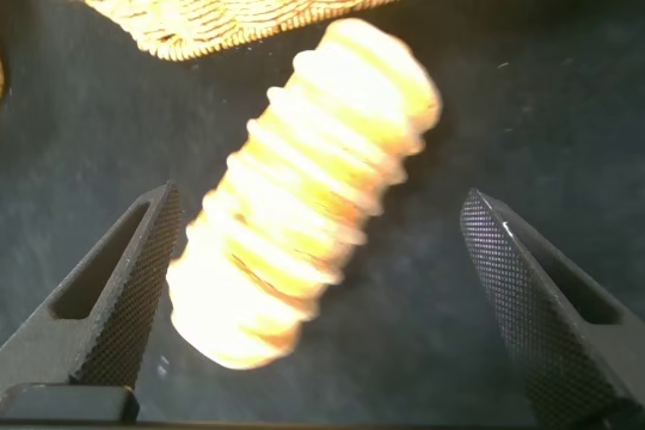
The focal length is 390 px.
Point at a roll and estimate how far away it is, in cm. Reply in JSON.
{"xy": [306, 227], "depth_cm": 14.0}
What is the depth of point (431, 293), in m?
0.17
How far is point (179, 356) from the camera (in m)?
0.19
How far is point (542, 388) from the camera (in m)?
0.09
